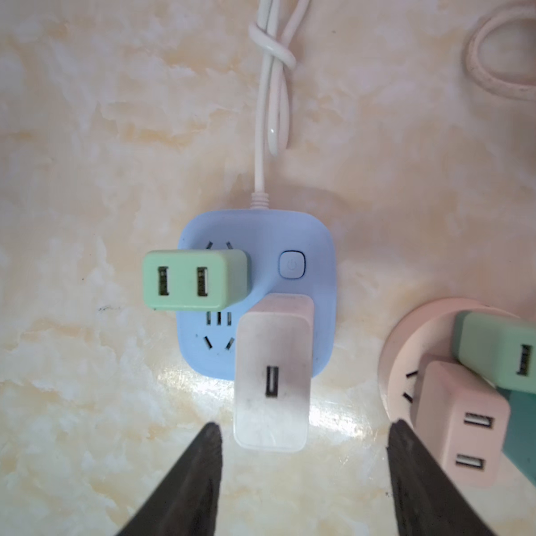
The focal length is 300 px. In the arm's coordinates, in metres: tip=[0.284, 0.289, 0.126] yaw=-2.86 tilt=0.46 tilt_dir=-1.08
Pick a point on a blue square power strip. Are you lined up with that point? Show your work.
Blue square power strip: pixel (286, 240)
Spot straight below the gripper: (307, 398)
Gap right in the image: about -0.016 m
Gap up in the image: about 0.065 m
Image right, in the arm's axes = (cos(yaw), sin(yaw)) = (cos(-2.86), sin(-2.86)) = (-0.961, -0.278)
Image up, in the arm's axes = (-sin(yaw), cos(yaw)) = (0.278, -0.961)
Move = gap right * image right + gap up * image up = -0.016 * (-0.961, -0.278) + 0.065 * (0.278, -0.961) = (0.033, -0.058) m
New position = tip + move = (0.284, 0.289) + (0.033, -0.058) = (0.317, 0.231) m
Distance to move = sqrt(0.033^2 + (-0.058)^2) = 0.067 m
Lined up (within 0.02 m)? 0.067 >= 0.02, so no
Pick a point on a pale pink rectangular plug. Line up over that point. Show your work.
Pale pink rectangular plug: pixel (462, 414)
Spot straight below the gripper: (307, 398)
Gap right in the image: about 0.067 m
Gap up in the image: about -0.009 m
Image right, in the arm's axes = (cos(yaw), sin(yaw)) = (cos(-2.86), sin(-2.86)) = (-0.961, -0.278)
Image up, in the arm's axes = (-sin(yaw), cos(yaw)) = (0.278, -0.961)
Move = gap right * image right + gap up * image up = 0.067 * (-0.961, -0.278) + (-0.009) * (0.278, -0.961) = (-0.067, -0.010) m
New position = tip + move = (0.284, 0.289) + (-0.067, -0.010) = (0.217, 0.279) m
Distance to move = sqrt((-0.067)^2 + (-0.010)^2) = 0.068 m
Lined up before moving (within 0.02 m)? 0.068 >= 0.02, so no
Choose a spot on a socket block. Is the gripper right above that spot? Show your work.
Socket block: pixel (190, 280)
Spot straight below the gripper: (307, 398)
Gap right in the image: about -0.052 m
Gap up in the image: about 0.045 m
Image right, in the arm's axes = (cos(yaw), sin(yaw)) = (cos(-2.86), sin(-2.86)) = (-0.961, -0.278)
Image up, in the arm's axes = (-sin(yaw), cos(yaw)) = (0.278, -0.961)
Move = gap right * image right + gap up * image up = -0.052 * (-0.961, -0.278) + 0.045 * (0.278, -0.961) = (0.062, -0.029) m
New position = tip + move = (0.284, 0.289) + (0.062, -0.029) = (0.346, 0.260) m
Distance to move = sqrt(0.062^2 + (-0.029)^2) = 0.068 m
Lined up (within 0.02 m)? 0.068 >= 0.02, so no
